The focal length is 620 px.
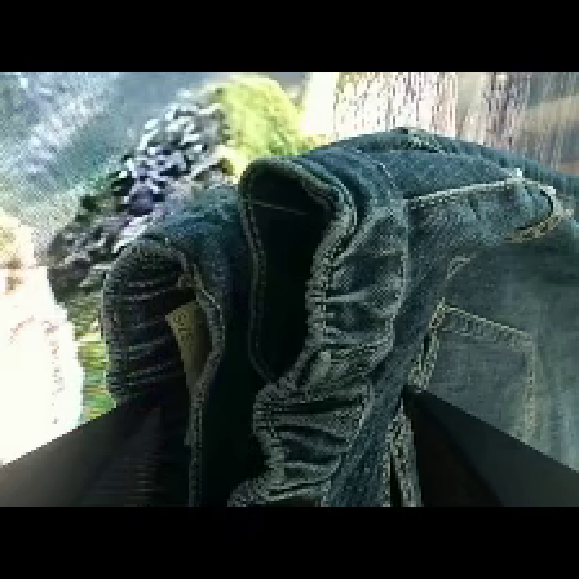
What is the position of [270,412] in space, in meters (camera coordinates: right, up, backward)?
(0.000, -0.028, -0.154)

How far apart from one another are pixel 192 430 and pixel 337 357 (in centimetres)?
4.2

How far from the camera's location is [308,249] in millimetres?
160

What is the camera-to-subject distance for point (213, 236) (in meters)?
0.16

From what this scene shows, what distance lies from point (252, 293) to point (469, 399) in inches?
7.14

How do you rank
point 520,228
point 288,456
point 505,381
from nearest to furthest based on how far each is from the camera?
point 288,456 < point 520,228 < point 505,381

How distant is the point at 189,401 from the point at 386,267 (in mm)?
63

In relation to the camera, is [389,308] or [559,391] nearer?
[389,308]

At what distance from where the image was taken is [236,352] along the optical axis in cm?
16.0

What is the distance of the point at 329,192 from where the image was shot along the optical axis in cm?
14.9

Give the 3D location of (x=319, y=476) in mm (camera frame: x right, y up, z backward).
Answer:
(13, -49, -172)

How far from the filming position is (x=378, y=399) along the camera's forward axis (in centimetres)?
18.9

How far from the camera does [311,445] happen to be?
164 mm

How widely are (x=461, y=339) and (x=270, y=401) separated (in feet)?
0.51

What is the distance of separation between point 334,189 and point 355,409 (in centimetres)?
6.5

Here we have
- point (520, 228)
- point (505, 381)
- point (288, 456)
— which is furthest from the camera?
point (505, 381)

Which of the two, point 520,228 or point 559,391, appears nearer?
point 520,228

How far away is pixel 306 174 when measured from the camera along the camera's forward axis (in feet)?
0.49

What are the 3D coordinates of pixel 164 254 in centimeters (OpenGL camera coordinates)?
(-2.6, 1.1, -15.3)

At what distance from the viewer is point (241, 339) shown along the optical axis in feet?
0.53

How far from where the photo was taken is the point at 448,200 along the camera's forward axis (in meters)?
0.19

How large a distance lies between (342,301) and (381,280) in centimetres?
1.7
